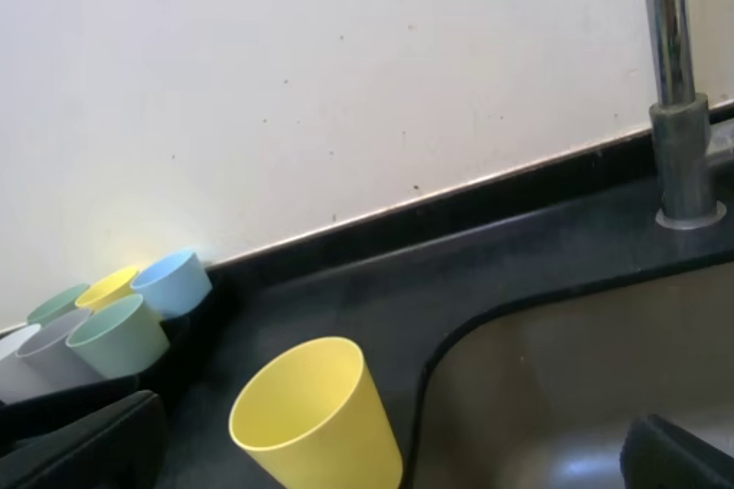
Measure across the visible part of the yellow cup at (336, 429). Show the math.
Physical size ≈ 6.5 cm
Edge pixels: (258, 461), (384, 411)
Size in the image = sqrt((384 - 258)^2 + (461 - 411)^2) = 136 px
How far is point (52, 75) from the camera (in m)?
0.500
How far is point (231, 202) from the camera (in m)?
0.537
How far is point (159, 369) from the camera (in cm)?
44.1
